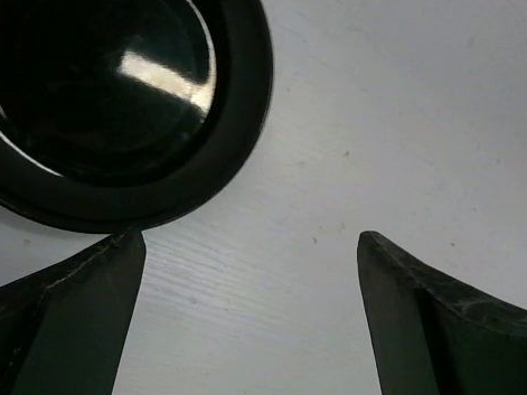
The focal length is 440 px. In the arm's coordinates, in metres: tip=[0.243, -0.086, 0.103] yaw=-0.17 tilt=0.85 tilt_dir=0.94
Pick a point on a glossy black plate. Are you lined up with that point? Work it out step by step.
Glossy black plate: pixel (95, 54)
Going straight down, the gripper lands at: (189, 206)
Gap right in the image ≈ -0.037 m
Gap up in the image ≈ 0.070 m
Image right, in the arm's axes = (cos(yaw), sin(yaw)) = (cos(-0.17), sin(-0.17)) = (0.986, -0.169)
Image up, in the arm's axes = (-sin(yaw), cos(yaw)) = (0.169, 0.986)
Move = gap right × image right + gap up × image up = -0.037 × (0.986, -0.169) + 0.070 × (0.169, 0.986) = (-0.025, 0.075) m
Goal = tip + move = (0.243, -0.086) + (-0.025, 0.075) = (0.218, -0.011) m
Length of the move = √((-0.025)² + 0.075²) = 0.079 m
Lined up (within 0.02 m)? 0.079 ≥ 0.02, so no
